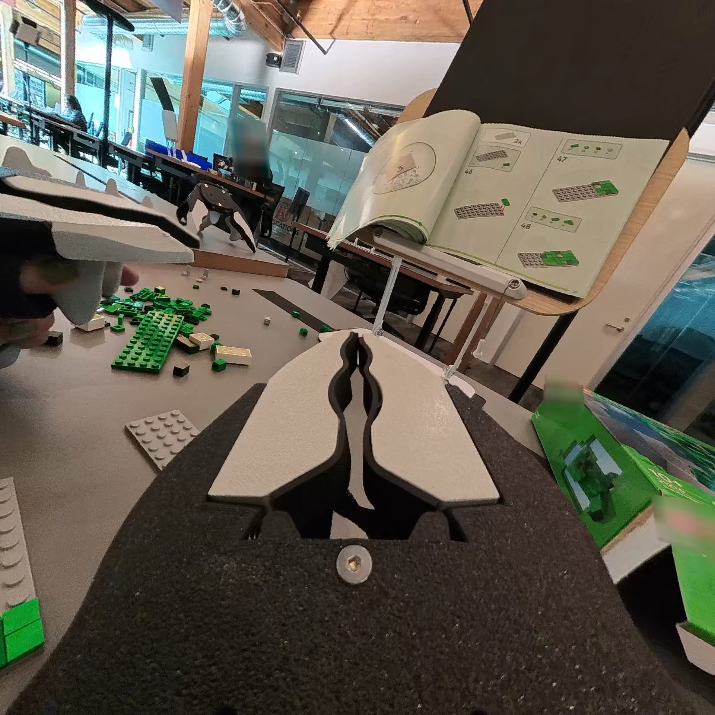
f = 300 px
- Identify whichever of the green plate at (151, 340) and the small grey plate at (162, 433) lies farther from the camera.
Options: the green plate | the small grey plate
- the green plate
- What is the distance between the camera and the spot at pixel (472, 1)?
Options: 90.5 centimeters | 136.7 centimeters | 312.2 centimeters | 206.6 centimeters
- 312.2 centimeters
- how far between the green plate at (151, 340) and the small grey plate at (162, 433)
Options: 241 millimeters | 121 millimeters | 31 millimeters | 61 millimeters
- 121 millimeters
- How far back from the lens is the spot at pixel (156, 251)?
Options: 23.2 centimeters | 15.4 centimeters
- 15.4 centimeters
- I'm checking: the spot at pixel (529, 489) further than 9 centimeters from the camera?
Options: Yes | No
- No
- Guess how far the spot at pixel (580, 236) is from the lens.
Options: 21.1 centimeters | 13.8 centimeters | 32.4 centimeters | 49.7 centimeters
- 32.4 centimeters
